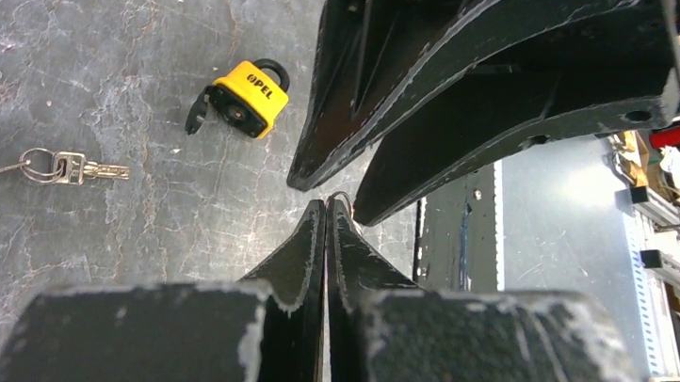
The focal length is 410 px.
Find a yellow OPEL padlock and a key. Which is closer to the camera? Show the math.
Yellow OPEL padlock: pixel (246, 97), depth ~ 27.8 cm
Key: pixel (73, 169), depth ~ 23.0 cm
Compare the depths: 23.0 < 27.8
Answer: key
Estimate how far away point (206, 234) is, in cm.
26.6
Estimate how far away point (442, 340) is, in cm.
3.1
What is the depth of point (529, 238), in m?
0.483
